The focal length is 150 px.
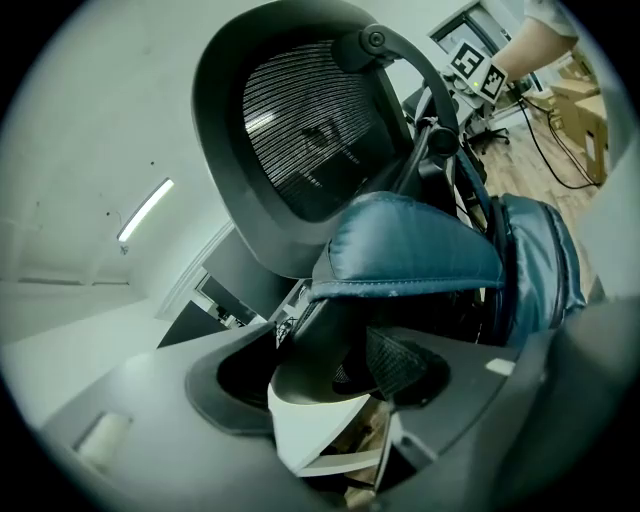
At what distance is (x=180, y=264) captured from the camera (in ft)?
8.734

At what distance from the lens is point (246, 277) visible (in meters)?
0.474

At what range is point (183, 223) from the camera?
2.533 meters

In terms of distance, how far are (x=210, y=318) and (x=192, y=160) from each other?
2852mm

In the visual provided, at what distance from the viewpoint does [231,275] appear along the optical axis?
45.5cm

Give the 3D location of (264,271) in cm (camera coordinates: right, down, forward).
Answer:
(-19.8, 6.4, 50.5)

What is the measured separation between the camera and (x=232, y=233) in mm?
488

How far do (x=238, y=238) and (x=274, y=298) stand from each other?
24.7cm

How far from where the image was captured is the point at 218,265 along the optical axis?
17.56 inches

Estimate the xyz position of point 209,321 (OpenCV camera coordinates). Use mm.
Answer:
(-686, 421, 755)

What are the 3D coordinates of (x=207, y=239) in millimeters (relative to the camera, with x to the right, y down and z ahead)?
(-2496, -301, 2845)

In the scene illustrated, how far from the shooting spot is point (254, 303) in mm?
463

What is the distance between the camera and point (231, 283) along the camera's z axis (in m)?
0.448

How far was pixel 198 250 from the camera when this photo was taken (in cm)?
278.8
